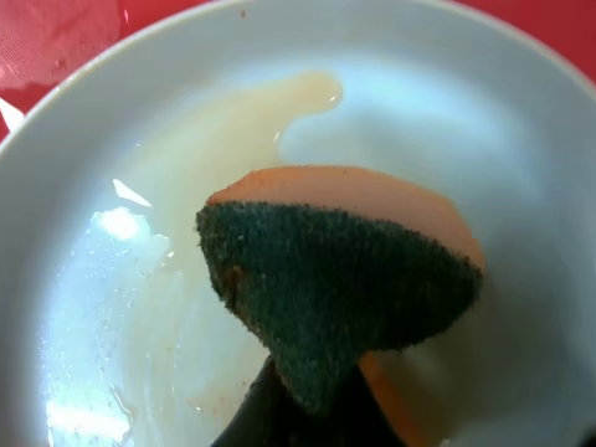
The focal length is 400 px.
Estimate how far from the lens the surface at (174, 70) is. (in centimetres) Roughly 10.1 centimetres from the viewpoint.
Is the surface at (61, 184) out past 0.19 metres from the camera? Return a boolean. False
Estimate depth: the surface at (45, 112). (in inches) Around 3.9 inches.
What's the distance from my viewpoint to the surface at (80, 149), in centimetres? Around 10.1 centimetres.
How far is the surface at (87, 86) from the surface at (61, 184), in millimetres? Just about 25 millimetres.
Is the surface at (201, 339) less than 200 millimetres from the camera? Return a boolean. True
